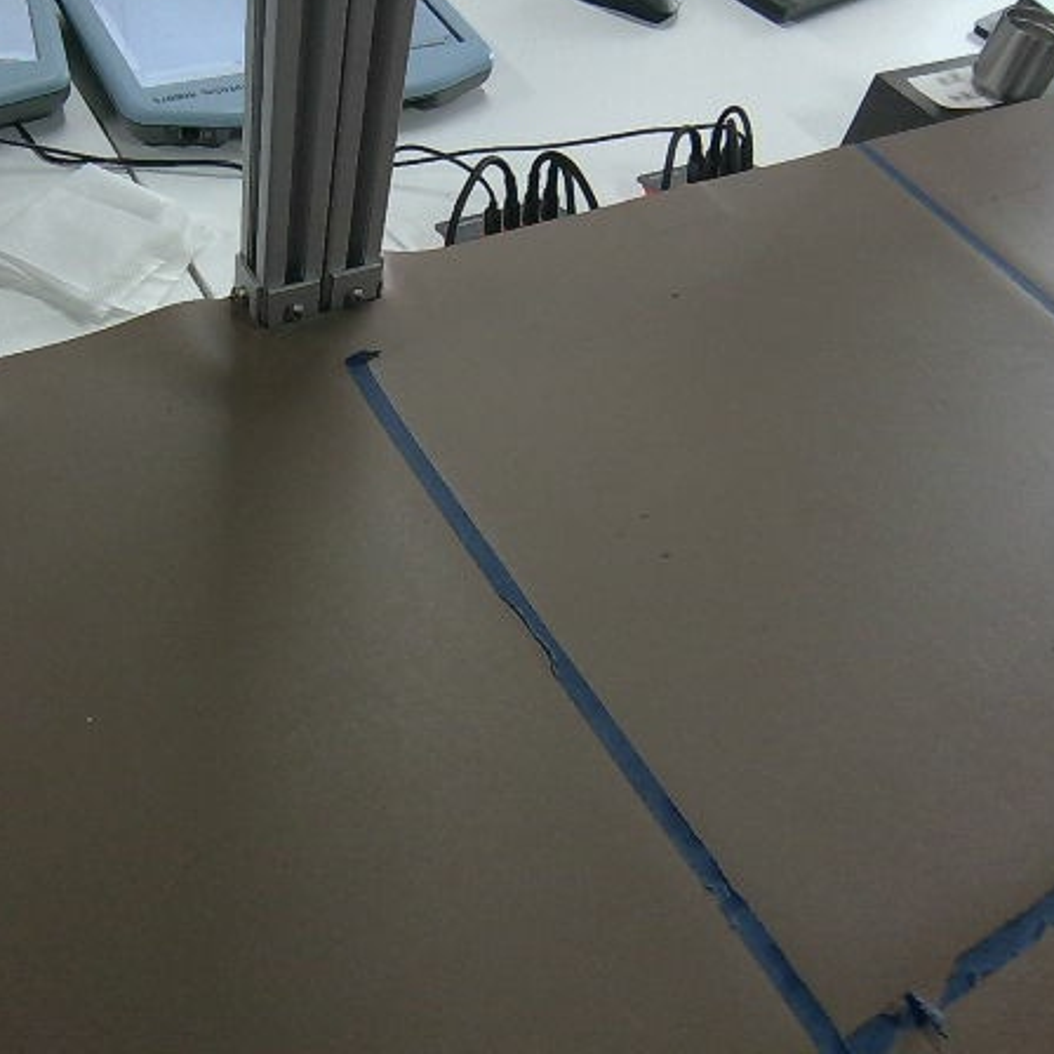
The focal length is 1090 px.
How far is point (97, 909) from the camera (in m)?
0.350
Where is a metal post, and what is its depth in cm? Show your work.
Position in the image: (332, 111)
Opposite edges: (245, 122), (398, 127)
Apparent size = sqrt((398 - 245)^2 + (127 - 122)^2) = 153 px
True size: about 6.5 cm
Depth = focal length * true size / apparent size = 1090 * 6.5 / 153 = 46.3 cm
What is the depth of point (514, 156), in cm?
82.5
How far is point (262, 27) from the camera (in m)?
0.415
